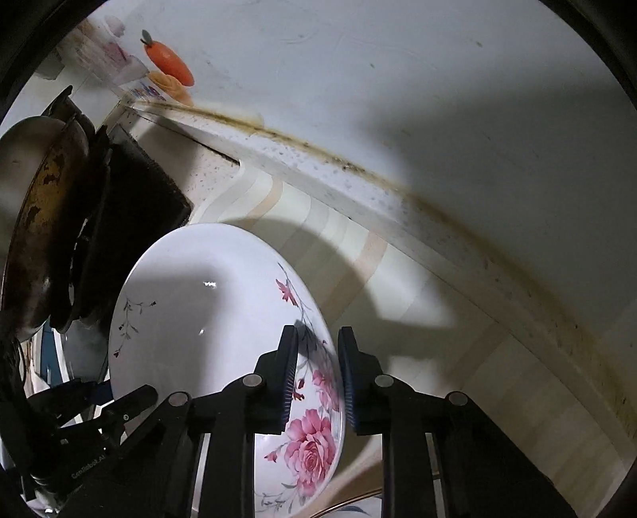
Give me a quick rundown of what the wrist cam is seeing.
A black two-jaw gripper is reaching toward a white plate with pink flowers, which stands tilted on a striped surface. Dark, worn pans or similar cookware are stacked on the left. A pale wall with a stained, grimy edge runs along the back, with a carrot picture near the top left.
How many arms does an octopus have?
An octopus has eight arms.
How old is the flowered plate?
The photo doesn't show how old the plate is, so I can't tell.
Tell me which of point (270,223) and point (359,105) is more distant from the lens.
point (270,223)
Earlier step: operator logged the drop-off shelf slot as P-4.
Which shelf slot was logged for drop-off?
The drop-off shelf slot was logged as P-4.
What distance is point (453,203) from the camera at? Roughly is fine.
about 84mm
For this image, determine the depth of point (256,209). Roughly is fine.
about 163mm
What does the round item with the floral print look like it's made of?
Glazed ceramic or similar glossy material
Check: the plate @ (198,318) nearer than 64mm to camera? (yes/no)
no
